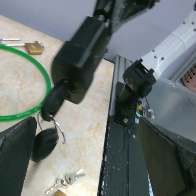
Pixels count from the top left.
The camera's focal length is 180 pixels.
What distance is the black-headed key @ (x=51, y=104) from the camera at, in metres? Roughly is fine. About 0.12 metres.
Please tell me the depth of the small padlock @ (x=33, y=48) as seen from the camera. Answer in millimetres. About 615 millimetres.
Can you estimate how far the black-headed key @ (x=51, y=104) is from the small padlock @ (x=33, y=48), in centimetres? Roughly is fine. About 55 centimetres.
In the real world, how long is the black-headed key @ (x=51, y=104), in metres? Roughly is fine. About 0.03 metres.
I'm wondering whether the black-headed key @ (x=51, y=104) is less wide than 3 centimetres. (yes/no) Yes.
